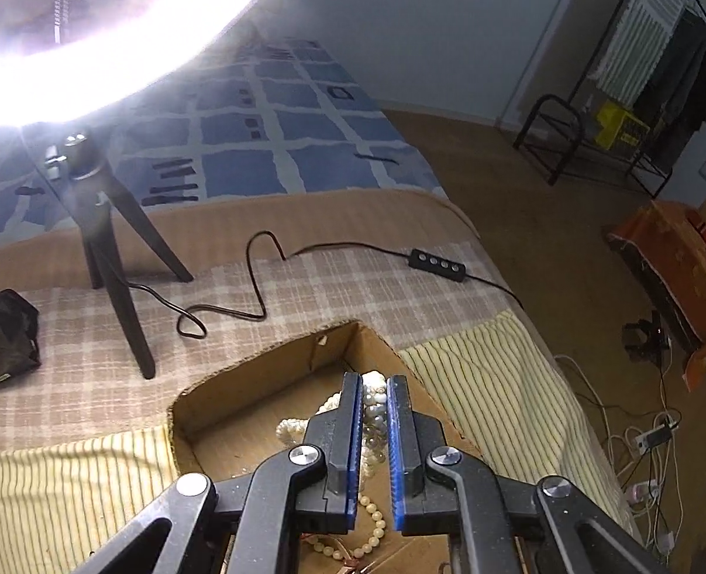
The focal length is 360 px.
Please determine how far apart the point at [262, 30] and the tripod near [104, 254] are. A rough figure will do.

83cm

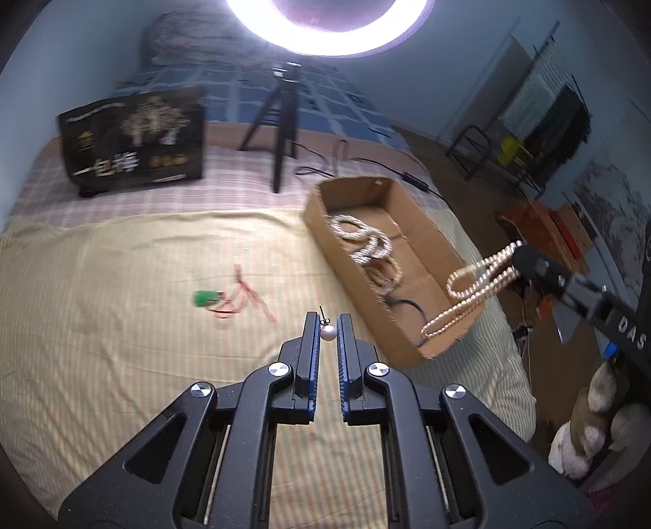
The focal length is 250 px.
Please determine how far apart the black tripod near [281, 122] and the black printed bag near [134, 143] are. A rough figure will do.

22cm

